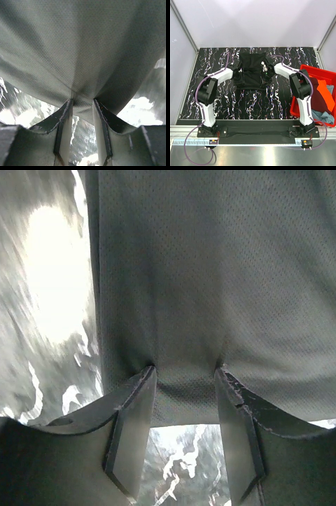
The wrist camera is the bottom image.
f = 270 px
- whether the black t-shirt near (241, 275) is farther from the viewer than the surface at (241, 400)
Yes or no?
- yes
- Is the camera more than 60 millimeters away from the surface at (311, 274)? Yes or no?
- yes
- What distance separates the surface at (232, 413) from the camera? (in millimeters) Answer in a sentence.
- From where the picture was taken, the surface at (232, 413) is about 105 millimeters away.
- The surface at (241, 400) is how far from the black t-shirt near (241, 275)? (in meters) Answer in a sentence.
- The surface at (241, 400) lies at a distance from the black t-shirt near (241, 275) of about 0.062 meters.
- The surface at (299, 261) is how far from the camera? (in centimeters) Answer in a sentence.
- The z-distance from the camera to the surface at (299, 261) is 12.8 centimeters.
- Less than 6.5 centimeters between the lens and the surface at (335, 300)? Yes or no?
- no
